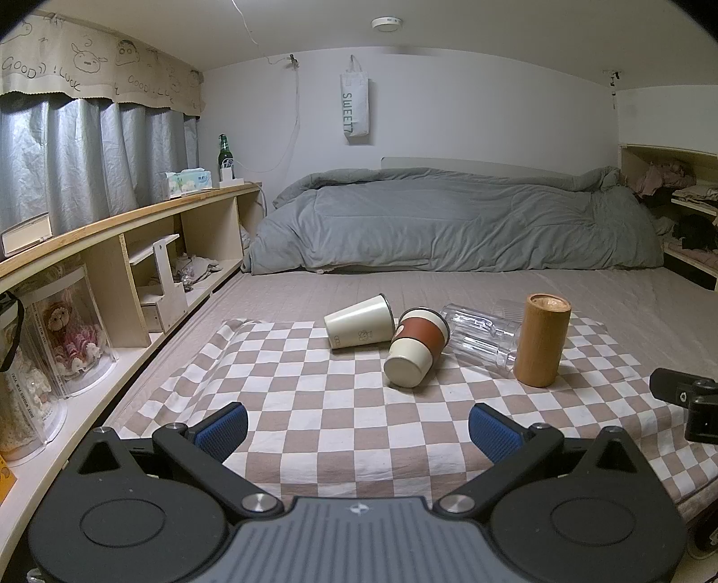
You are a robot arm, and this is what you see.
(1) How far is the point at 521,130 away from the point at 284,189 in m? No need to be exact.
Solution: 1.2
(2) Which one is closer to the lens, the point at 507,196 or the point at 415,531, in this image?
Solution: point at 415,531
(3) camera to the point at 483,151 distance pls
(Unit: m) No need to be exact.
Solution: 1.4
